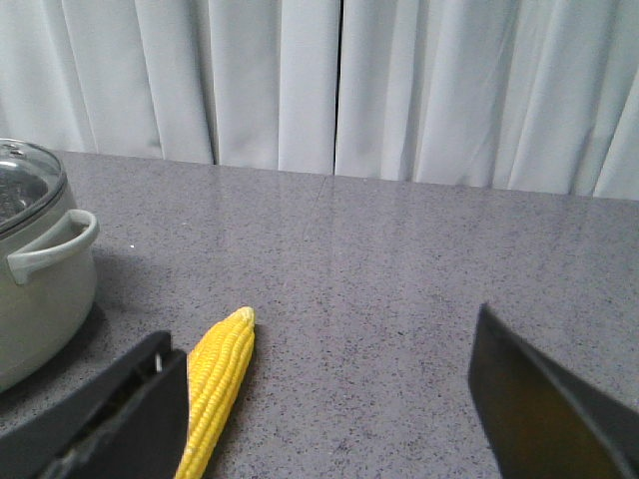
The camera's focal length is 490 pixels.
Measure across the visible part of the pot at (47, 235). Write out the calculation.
True size ≈ 18.5 cm
Edge pixels: (49, 152), (49, 358)
Size in the image = 358 - 152 = 206 px
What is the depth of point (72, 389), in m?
0.391
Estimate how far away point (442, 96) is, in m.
0.694
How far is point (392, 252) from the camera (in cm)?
58.5
